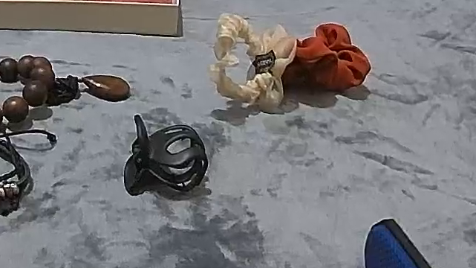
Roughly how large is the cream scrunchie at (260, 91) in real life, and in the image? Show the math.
True size: about 5.7 cm
Opposite edges: (241, 102), (257, 34)
Apparent size = sqrt((257 - 241)^2 + (102 - 34)^2) = 70 px
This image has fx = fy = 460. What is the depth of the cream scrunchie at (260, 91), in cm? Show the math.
Distance = focal length * true size / apparent size = 460 * 5.7 / 70 = 37.5 cm
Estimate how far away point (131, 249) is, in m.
0.242
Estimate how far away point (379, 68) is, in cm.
45.2
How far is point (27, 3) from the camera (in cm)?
46.7
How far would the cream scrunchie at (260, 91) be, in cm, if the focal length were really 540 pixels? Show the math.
Distance = focal length * true size / apparent size = 540 * 5.7 / 70 = 44.0 cm
